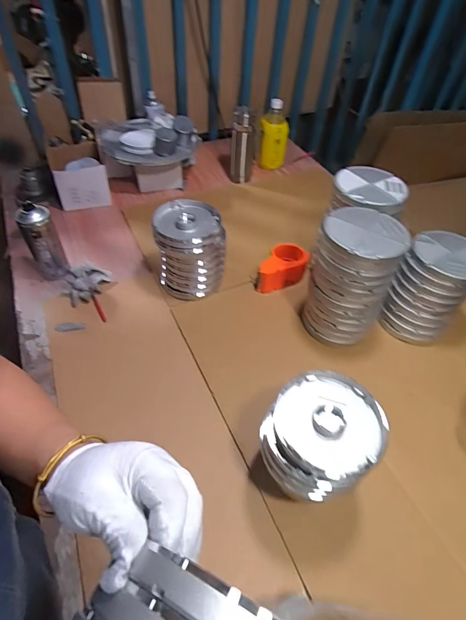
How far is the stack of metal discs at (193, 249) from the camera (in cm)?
79.2
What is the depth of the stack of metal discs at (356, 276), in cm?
69.0
